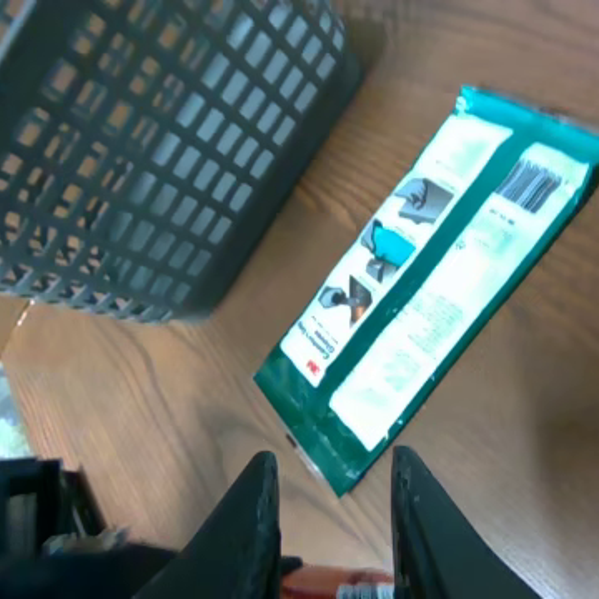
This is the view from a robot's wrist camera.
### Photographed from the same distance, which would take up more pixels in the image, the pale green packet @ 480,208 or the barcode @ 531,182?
The pale green packet.

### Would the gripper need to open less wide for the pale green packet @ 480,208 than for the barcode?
No.

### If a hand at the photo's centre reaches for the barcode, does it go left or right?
Right.

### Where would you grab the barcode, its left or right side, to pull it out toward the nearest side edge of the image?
Right.

